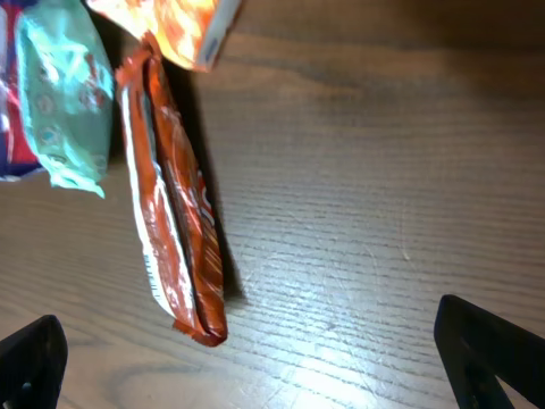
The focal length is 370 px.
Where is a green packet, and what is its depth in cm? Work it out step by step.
Pixel: (64, 66)
Opposite edges: (20, 101), (112, 95)
Apparent size = √((112 - 20)² + (101 - 95)²) = 92 px
Real size ≈ 5.1 cm
Depth = focal length · real size / apparent size = 370 · 5.1 / 92 = 20.5 cm
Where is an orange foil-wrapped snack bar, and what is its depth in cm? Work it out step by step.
Pixel: (172, 208)
Opposite edges: (137, 51), (202, 343)
Apparent size = √((202 - 137)² + (343 - 51)²) = 299 px
Real size ≈ 16.6 cm
Depth = focal length · real size / apparent size = 370 · 16.6 / 299 = 20.5 cm
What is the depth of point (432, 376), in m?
0.195
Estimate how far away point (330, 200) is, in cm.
19.7
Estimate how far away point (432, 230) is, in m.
0.182
